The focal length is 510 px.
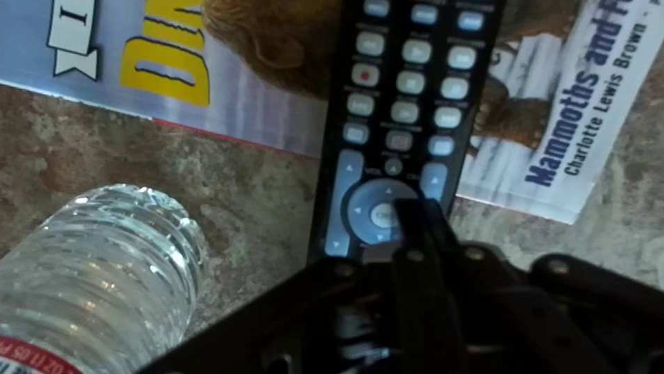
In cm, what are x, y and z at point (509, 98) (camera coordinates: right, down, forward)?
(6.5, -3.3, 18.8)

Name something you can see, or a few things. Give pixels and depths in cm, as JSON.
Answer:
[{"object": "magazine", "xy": [268, 113], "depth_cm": 19.4}, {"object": "remote", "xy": [413, 60], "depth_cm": 16.3}]

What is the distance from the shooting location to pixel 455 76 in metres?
0.164

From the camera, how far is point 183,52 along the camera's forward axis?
0.186m

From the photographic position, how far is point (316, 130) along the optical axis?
0.196 metres

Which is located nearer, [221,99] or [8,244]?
[221,99]

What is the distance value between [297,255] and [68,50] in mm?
120

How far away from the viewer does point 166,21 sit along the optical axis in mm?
182

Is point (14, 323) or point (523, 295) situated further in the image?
point (14, 323)

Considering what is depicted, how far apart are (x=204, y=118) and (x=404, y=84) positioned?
0.079 metres

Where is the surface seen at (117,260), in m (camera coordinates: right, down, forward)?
(-0.069, 0.024, 0.166)

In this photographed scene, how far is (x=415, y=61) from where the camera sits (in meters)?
0.163

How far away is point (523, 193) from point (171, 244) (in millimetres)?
137

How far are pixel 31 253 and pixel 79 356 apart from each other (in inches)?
1.89

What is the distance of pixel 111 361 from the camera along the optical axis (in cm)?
13.9

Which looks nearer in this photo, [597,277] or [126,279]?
[597,277]

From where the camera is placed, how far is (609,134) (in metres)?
0.192

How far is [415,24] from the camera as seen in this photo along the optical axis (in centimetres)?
15.9
